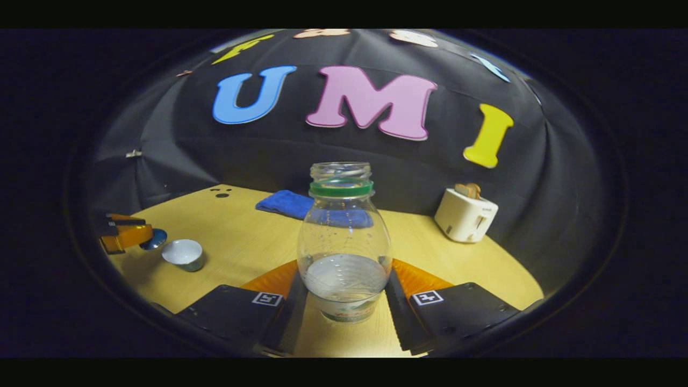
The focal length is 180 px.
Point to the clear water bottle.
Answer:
(344, 236)

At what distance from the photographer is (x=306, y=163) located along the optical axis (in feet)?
1.915

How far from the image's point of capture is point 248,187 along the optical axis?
671mm

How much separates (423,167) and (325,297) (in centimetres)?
56.4

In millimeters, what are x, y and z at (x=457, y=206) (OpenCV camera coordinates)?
(347, 31, 445)

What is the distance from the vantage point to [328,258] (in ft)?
0.326

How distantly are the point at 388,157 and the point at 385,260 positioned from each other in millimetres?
494

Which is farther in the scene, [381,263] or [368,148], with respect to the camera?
[368,148]

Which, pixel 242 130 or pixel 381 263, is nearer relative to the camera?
pixel 381 263

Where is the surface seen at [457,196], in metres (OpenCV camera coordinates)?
(0.359, -0.005, 0.462)

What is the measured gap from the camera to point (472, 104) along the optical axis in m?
0.412

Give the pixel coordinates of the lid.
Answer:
[154, 239]

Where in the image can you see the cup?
(183, 253)

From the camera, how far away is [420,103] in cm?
44.3

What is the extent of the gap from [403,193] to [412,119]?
0.301m

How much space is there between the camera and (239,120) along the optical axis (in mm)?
481

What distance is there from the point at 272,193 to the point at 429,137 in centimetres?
64.9

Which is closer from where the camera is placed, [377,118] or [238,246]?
[238,246]

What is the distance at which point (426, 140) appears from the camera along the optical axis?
499 mm

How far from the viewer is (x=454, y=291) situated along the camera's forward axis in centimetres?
7.2
